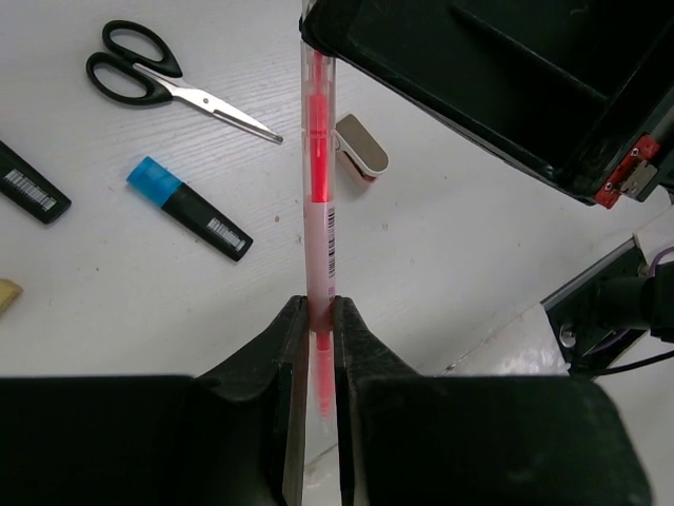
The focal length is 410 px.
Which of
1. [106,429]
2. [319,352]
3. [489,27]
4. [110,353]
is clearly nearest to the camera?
[106,429]

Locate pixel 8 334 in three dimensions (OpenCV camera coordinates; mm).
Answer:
(-229, 52, 282)

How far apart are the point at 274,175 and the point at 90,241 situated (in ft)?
0.506

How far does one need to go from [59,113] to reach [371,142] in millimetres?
244

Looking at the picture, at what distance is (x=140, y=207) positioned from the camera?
0.320 metres

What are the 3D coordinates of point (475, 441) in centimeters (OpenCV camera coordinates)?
(1.0, 1.4, 3.1)

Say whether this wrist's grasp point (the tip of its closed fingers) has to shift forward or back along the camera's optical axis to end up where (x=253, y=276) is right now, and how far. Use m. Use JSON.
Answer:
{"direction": "forward", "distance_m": 0.203}

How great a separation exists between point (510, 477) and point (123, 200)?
1.125ft

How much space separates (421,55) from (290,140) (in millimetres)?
278

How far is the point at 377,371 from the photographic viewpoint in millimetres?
80

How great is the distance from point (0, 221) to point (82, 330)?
0.093 m

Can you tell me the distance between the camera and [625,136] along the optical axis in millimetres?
105

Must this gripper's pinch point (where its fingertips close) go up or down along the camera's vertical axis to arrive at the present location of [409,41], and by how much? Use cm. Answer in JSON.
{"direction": "up", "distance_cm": 7.3}

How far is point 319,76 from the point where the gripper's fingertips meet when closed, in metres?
0.076

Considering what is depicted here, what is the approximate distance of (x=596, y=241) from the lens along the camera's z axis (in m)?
0.535

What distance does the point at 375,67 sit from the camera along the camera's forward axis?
108 millimetres

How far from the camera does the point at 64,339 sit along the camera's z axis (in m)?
0.295

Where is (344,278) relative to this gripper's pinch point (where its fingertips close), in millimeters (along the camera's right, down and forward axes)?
(10, 2, 237)

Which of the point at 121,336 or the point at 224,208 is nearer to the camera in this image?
the point at 121,336

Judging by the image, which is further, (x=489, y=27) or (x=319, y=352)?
(x=319, y=352)

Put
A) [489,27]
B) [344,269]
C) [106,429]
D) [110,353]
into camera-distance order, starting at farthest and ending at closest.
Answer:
[344,269] > [110,353] > [489,27] > [106,429]

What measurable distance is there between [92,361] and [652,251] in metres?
0.691

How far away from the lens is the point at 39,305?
0.952ft

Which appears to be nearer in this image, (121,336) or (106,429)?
(106,429)

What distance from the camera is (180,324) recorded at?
32.7 centimetres

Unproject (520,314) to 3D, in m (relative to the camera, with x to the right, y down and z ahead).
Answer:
(0.208, 0.064, 0.472)

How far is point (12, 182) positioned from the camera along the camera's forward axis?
277mm
